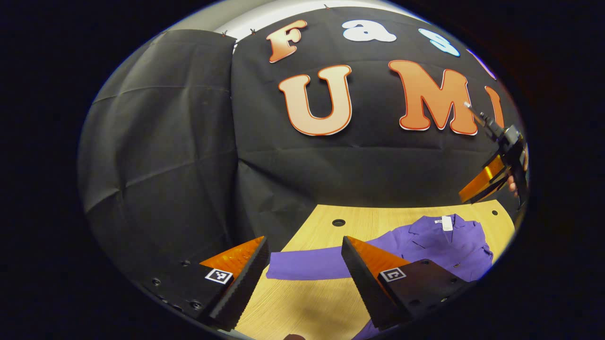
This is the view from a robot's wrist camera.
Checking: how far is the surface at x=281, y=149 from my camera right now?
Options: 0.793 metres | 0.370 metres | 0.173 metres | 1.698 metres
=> 0.793 metres
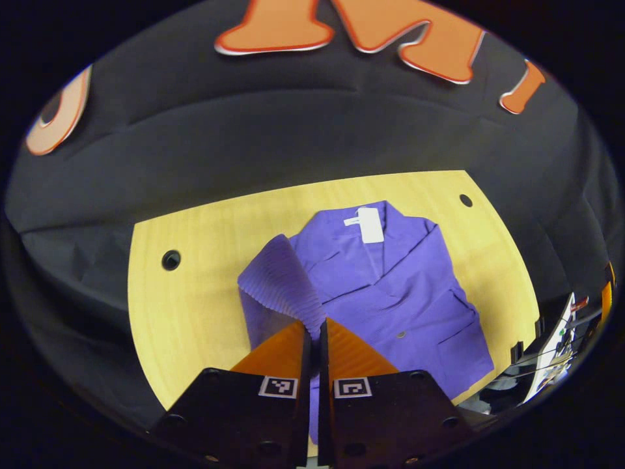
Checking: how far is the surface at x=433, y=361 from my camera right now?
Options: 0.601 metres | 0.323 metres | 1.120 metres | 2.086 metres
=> 0.323 metres
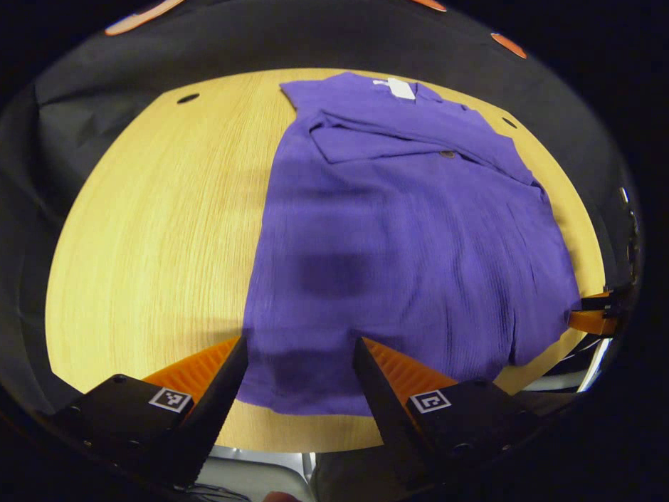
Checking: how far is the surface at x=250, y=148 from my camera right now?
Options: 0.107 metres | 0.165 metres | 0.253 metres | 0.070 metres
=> 0.253 metres
